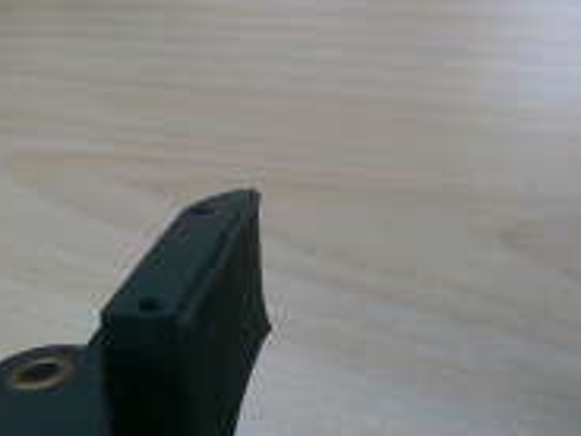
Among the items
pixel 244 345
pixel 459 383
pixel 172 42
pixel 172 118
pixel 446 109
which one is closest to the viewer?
pixel 244 345

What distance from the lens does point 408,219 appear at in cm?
15.5

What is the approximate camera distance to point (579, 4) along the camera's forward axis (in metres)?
0.188

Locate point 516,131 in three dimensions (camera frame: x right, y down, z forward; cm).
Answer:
(5.6, -2.1, 16.3)

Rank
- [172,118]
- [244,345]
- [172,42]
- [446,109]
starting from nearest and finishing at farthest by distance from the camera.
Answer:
[244,345]
[446,109]
[172,118]
[172,42]

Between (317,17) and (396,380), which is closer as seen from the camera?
(396,380)

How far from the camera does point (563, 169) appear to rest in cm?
15.1

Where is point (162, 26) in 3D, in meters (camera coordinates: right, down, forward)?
(-0.043, -0.066, 0.242)

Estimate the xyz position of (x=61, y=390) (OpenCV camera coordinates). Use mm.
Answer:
(-21, 16, 67)

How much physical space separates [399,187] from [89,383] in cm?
10.7

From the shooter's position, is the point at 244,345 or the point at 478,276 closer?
the point at 244,345

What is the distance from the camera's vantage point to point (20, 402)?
65 millimetres

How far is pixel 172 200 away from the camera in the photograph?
0.182 meters

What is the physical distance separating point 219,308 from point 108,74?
0.167 metres

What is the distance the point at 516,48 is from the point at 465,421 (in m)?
0.108

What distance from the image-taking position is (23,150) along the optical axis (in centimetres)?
21.4

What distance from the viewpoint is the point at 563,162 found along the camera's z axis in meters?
0.153

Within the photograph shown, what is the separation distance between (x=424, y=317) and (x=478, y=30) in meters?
0.097

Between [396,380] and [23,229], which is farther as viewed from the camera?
[23,229]

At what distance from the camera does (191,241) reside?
86 millimetres

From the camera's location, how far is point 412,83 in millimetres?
186

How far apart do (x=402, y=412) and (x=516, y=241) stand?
0.044 m

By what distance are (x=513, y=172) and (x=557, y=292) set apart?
0.113ft
